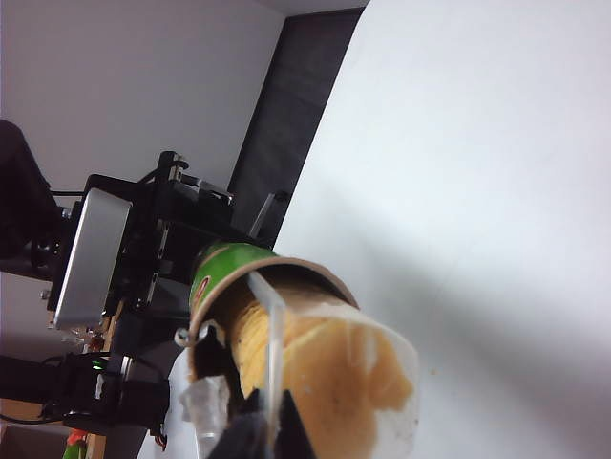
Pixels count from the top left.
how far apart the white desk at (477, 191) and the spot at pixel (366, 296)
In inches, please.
~5.4 inches.

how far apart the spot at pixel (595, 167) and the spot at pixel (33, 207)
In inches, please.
~13.5 inches.

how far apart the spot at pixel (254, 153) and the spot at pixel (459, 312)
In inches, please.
~115.9 inches.

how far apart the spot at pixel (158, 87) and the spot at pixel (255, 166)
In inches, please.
~31.9 inches.

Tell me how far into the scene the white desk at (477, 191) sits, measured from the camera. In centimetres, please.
~30.0 centimetres.

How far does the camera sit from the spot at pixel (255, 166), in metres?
~3.013 metres.

